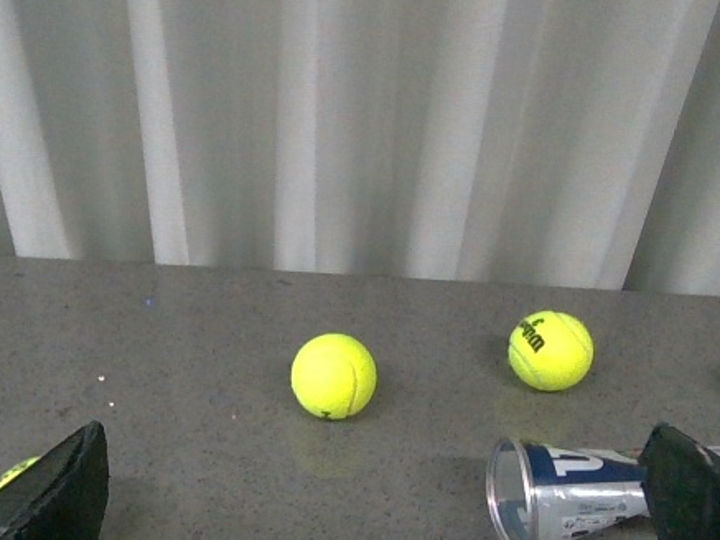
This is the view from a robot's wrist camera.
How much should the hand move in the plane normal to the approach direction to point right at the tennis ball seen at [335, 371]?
Right 1.1 centimetres, down 21.7 centimetres

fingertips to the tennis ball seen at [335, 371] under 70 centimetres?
Yes

